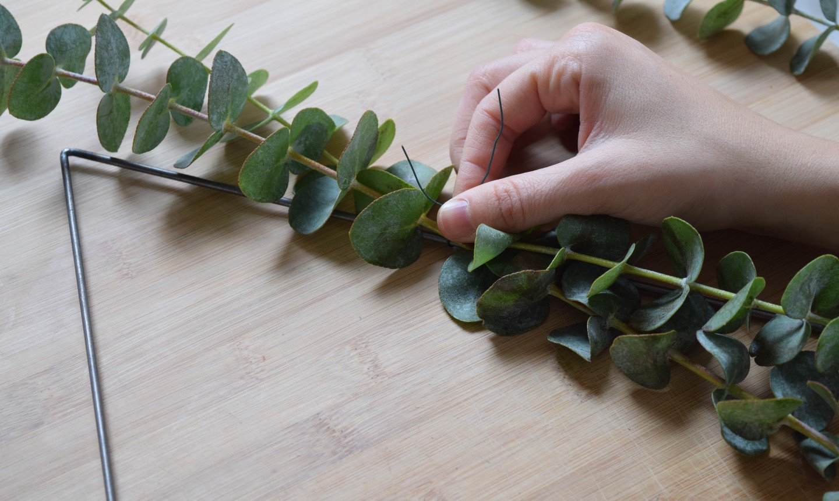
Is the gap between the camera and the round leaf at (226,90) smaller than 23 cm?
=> No
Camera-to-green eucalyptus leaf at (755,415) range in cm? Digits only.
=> 33.2
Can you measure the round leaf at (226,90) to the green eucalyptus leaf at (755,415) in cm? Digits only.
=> 23.0
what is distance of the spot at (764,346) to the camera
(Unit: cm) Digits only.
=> 35.6
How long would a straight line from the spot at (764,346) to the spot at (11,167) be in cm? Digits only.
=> 32.1
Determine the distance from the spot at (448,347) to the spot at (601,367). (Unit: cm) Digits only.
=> 5.8
